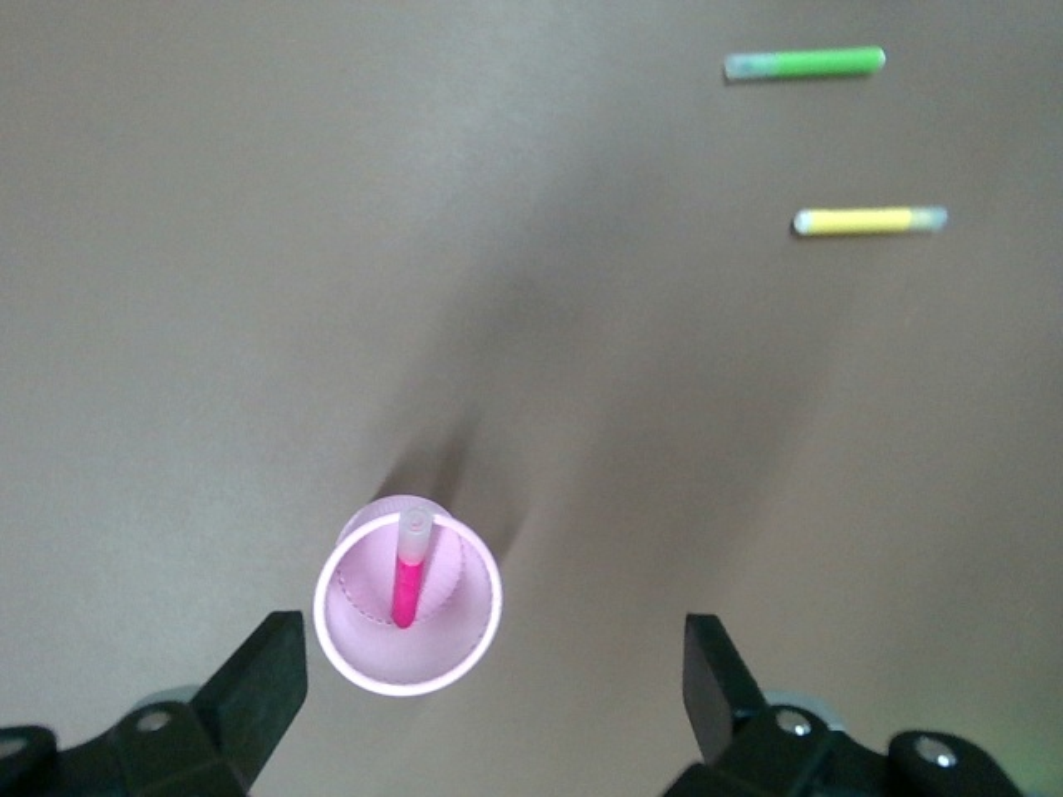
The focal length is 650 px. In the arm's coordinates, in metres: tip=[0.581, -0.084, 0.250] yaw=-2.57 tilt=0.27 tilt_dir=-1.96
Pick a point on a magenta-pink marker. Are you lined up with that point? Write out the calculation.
Magenta-pink marker: at (407, 578)
Spot straight below the gripper: (435, 530)
Gap right in the picture ≈ -0.019 m
Gap up in the picture ≈ -0.016 m
Picture right, in the arm's axes = (cos(yaw), sin(yaw)) = (cos(-2.57), sin(-2.57)) = (-0.841, -0.541)
Picture up, in the arm's axes = (-sin(yaw), cos(yaw)) = (0.541, -0.841)
Move = gap right × picture right + gap up × picture up = -0.019 × (-0.841, -0.541) + (-0.016) × (0.541, -0.841) = (0.007, 0.024) m
New position = tip + move = (0.581, -0.084) + (0.007, 0.024) = (0.588, -0.060) m
Length of the move = √(0.007² + 0.024²) = 0.025 m
Lined up (within 0.02 m)? 0.025 ≥ 0.02, so no
